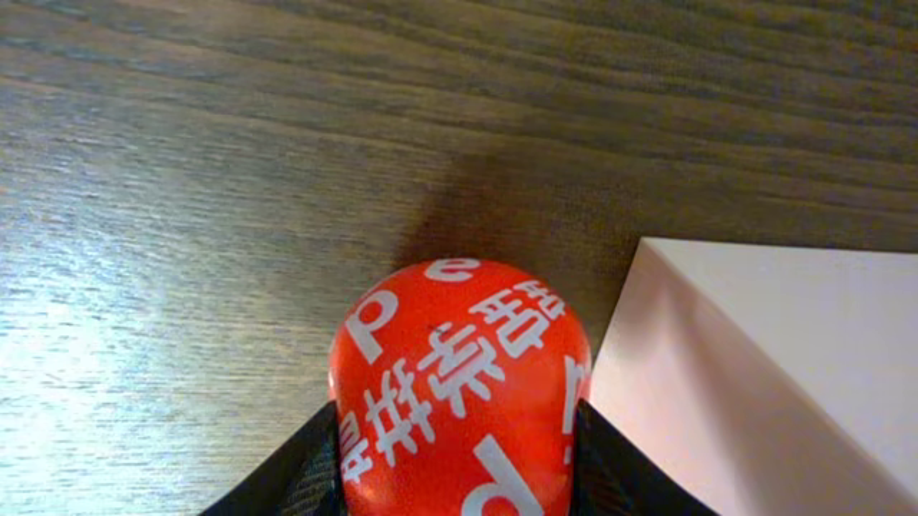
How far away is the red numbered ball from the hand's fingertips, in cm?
Measured at the fingertips, my distance to the red numbered ball is 2.8 centimeters.
